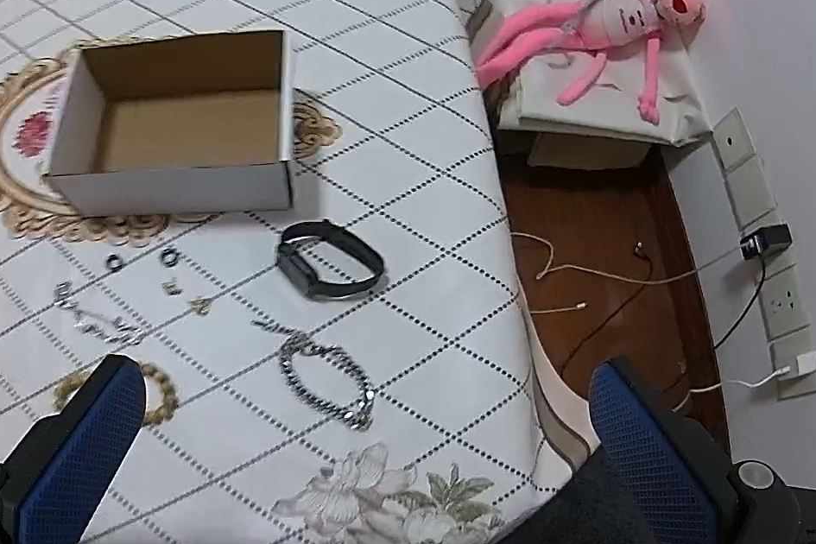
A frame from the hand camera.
What's the camera depth reading for the cardboard box?
A. 27.7 cm
B. 65.2 cm
C. 100.1 cm
D. 42.5 cm
D
What gripper opening do I need for the black wristband?
A. 20.8 cm
B. 12.5 cm
C. 7.5 cm
C
The pink plush toy is how far from the camera?
A. 146.2 cm
B. 80.1 cm
B
Camera-to-black wristband range?
A. 49.2 cm
B. 35.1 cm
B
Not the pixel distance, the real one: how far is the pink plush toy at column 597, row 24 from the black wristband at column 300, row 274?
A. 152.4 cm
B. 71.8 cm
B
